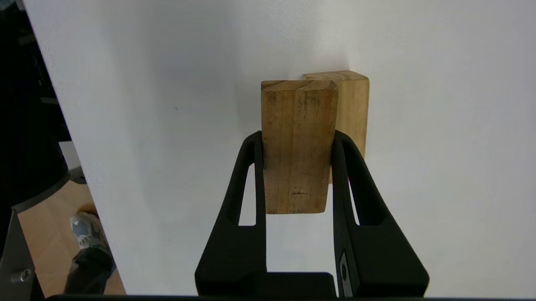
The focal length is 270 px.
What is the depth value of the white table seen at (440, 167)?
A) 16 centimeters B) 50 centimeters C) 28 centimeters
C)
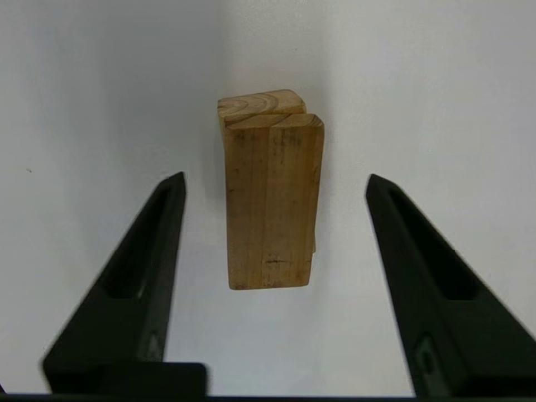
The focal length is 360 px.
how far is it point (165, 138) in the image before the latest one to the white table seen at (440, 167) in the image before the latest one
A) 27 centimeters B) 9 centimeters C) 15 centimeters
A)
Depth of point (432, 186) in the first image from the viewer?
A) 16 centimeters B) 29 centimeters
B)
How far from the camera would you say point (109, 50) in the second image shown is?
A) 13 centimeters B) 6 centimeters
A)
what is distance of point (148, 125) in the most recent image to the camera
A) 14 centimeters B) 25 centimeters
A)
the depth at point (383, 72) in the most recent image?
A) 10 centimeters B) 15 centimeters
B)
